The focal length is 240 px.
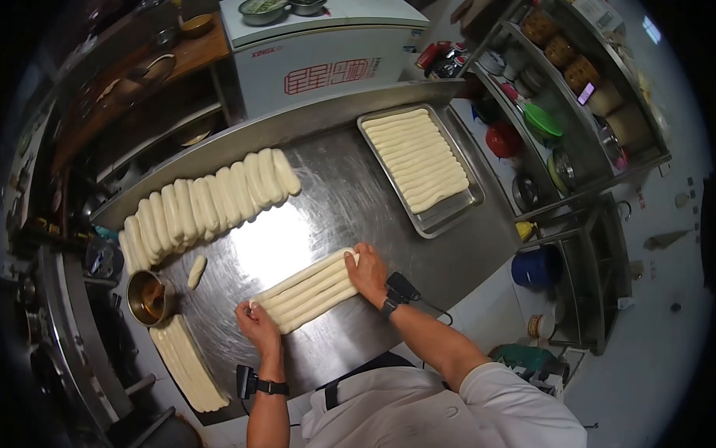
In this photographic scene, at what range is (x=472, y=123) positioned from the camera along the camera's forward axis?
1686 mm

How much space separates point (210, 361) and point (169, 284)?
0.213 metres

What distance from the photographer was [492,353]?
4.207ft

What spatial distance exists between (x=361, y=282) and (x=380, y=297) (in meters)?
0.052

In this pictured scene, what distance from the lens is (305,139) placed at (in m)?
0.614

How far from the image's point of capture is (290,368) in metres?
0.499

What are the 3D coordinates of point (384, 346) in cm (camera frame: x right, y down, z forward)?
(6.7, 30.1, 53.7)

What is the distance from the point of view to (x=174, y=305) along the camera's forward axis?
0.426m

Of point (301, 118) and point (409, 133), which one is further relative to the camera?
point (409, 133)

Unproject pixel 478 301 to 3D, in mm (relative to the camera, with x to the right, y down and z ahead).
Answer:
(981, 619, 1692)

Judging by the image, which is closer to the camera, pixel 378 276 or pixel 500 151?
pixel 378 276

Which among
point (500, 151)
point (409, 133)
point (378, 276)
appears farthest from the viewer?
point (500, 151)

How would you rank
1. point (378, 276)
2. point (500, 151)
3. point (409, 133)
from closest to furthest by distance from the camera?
1. point (378, 276)
2. point (409, 133)
3. point (500, 151)

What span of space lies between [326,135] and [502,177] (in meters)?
1.576

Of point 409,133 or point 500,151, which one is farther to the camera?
point 500,151

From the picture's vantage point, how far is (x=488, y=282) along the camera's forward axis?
1.653 metres

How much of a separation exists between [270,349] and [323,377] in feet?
0.659

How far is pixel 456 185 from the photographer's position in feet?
2.256

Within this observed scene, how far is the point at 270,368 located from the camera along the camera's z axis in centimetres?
35.8

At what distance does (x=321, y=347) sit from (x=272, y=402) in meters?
0.211

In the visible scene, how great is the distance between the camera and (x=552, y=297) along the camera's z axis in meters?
1.479

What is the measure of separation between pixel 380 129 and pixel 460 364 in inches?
24.38

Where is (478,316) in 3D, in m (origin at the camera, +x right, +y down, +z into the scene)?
(1.008, 0.752, 1.699)
